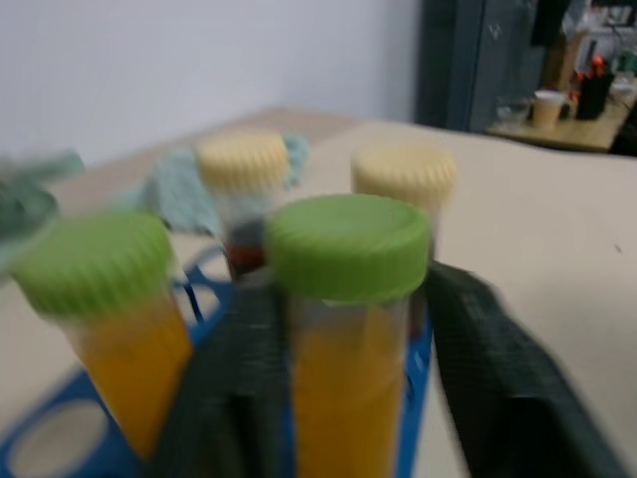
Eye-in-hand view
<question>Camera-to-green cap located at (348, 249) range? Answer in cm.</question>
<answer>Approx. 7.7 cm</answer>
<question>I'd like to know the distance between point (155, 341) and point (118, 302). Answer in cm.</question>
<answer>Approx. 2.1 cm</answer>
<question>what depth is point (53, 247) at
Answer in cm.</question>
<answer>Approx. 9.2 cm</answer>
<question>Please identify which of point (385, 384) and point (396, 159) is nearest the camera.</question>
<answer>Point (385, 384)</answer>
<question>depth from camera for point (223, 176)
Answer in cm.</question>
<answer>Approx. 14.1 cm</answer>
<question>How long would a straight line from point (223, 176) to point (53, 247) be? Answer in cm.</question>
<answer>Approx. 6.1 cm</answer>
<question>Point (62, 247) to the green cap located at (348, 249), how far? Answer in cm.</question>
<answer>Approx. 6.8 cm</answer>
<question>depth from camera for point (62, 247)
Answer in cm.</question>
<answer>Approx. 9.2 cm</answer>
